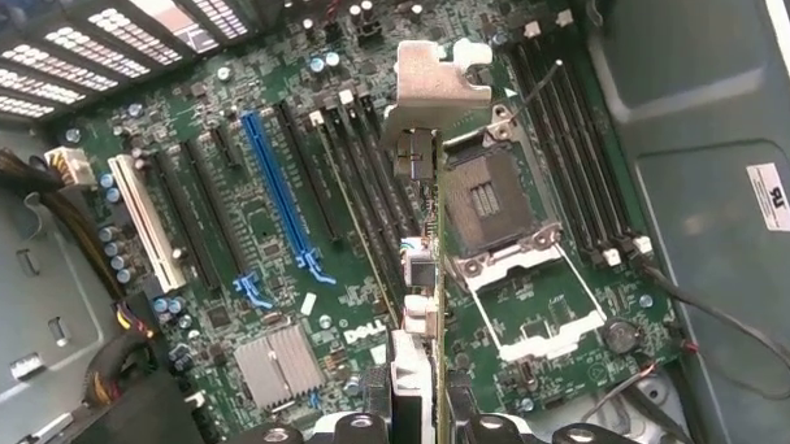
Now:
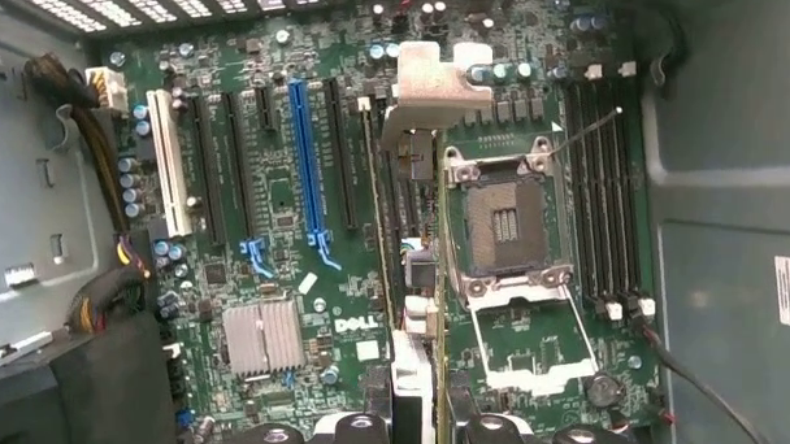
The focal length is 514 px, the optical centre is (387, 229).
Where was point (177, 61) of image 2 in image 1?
[130, 123]
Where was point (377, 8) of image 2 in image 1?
[307, 22]
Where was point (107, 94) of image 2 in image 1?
[70, 172]
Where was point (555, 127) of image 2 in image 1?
[509, 93]
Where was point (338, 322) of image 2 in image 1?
[347, 334]
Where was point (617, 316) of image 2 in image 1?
[616, 261]
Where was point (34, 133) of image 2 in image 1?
[8, 227]
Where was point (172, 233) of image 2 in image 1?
[166, 288]
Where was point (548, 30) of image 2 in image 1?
[479, 0]
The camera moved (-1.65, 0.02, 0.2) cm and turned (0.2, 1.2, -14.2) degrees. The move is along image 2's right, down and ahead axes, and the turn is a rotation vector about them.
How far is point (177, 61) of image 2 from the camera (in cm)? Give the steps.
Match in image 1: (130, 123)
Lens distortion: small
Corrected for the turn = (130, 123) rotated by (-0.2, -1.2, 14.2) degrees = (151, 62)
Shift in x = 151 - 177 = -26 px
Pixels from centre = 151 - 387 = -236 px
Depth = (focal length * move right - pixels from centre * move ahead) / shift = (514 * (-1.65) - (-236) * 0.2) / (-26) = (-848.1 - (-47.2)) / (-26) = -800.9 / (-26) = 30.8 cm
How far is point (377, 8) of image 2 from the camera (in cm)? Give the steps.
Match in image 1: (307, 22)
Lens distortion: small
Corrected for the turn = (307, 22) rotated by (-0.2, -1.2, 14.2) degrees = (349, 9)
Shift in x = 349 - 377 = -28 px
Pixels from centre = 349 - 387 = -38 px
Depth = (focal length * move right - pixels from centre * move ahead) / shift = (514 * (-1.65) - (-38) * 0.2) / (-28) = (-848.1 - (-7.6)) / (-28) = -840.5 / (-28) = 30.0 cm
